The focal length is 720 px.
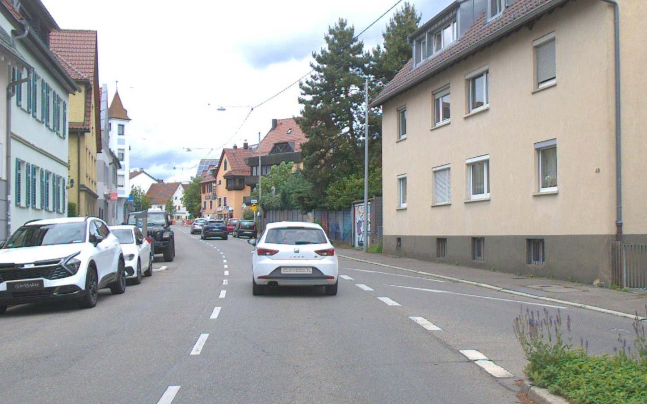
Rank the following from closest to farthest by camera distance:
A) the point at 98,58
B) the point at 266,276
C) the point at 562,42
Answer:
the point at 266,276 → the point at 562,42 → the point at 98,58

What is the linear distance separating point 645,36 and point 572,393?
14.3 m

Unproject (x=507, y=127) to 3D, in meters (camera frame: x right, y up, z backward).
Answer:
(5.70, 2.21, -22.30)

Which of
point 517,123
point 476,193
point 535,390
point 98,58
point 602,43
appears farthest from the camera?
point 98,58

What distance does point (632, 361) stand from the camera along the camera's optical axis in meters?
6.17

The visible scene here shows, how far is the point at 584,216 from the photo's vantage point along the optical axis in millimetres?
18362

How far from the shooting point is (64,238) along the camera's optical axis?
615 inches

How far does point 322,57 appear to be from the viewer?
134 feet

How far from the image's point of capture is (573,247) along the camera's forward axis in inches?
742

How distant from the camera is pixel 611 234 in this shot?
56.1 feet

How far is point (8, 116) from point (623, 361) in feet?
63.7

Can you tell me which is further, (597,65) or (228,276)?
(228,276)

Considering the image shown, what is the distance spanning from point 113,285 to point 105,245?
1.04 metres

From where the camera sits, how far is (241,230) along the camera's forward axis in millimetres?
57574

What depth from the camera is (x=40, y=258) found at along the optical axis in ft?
40.7

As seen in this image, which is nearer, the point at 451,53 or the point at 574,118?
the point at 574,118

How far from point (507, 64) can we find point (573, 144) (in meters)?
4.40

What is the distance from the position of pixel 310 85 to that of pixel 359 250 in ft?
32.6

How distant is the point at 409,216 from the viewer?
100ft

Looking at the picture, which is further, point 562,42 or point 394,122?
point 394,122

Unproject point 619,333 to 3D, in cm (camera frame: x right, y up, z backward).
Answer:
(436, -185, -1056)

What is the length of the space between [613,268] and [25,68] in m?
17.0

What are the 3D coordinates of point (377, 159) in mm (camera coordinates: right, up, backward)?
(2944, 2199, -39053)
